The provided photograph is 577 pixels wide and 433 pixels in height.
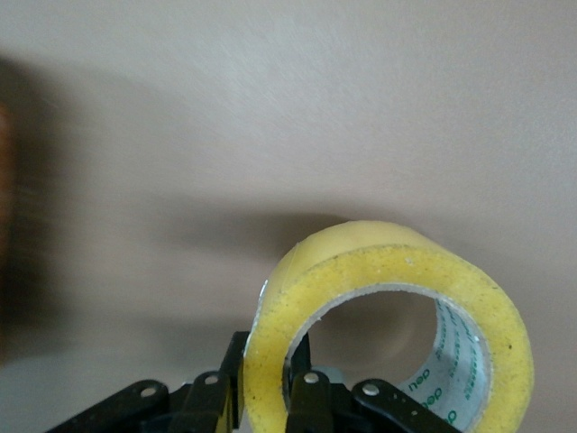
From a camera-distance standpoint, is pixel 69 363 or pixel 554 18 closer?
pixel 554 18

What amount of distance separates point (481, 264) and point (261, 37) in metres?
0.17

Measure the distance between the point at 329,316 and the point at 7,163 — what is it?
7.45 inches

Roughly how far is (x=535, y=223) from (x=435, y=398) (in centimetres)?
10.9

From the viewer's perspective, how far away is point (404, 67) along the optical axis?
175 mm

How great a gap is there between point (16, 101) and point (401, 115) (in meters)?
0.20

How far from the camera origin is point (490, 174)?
0.603 ft

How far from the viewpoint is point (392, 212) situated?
0.19 m

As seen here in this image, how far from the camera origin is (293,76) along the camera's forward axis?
0.18 meters

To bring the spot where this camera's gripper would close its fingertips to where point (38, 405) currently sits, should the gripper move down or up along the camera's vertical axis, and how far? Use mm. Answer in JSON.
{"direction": "down", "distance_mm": 49}

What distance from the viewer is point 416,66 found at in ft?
0.57

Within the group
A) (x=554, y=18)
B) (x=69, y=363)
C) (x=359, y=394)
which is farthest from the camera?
(x=69, y=363)

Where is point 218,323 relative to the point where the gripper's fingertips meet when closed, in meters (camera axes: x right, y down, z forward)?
(-0.032, -0.002, 0.039)

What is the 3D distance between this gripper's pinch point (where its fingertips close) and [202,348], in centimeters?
6.2

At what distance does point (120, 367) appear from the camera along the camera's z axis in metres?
0.21

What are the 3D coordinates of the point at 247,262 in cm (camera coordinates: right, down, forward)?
(-2.5, 2.4, 19.6)

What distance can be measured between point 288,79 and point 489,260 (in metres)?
0.15

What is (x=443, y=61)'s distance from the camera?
17.4 centimetres

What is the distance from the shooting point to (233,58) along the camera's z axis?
0.576 feet

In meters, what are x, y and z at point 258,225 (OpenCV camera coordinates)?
(-0.018, 0.003, 0.192)

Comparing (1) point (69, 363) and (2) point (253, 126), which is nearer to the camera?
(2) point (253, 126)

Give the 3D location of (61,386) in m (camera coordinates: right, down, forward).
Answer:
(-0.138, 0.100, 0.208)

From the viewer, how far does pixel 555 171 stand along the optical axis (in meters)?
0.18

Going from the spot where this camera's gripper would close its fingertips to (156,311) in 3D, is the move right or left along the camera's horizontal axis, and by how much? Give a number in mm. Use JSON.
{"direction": "left", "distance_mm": 68}

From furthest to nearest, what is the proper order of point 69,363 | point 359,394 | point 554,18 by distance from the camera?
point 69,363 → point 554,18 → point 359,394

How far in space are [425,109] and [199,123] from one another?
0.384 feet

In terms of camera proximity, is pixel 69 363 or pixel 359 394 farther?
pixel 69 363
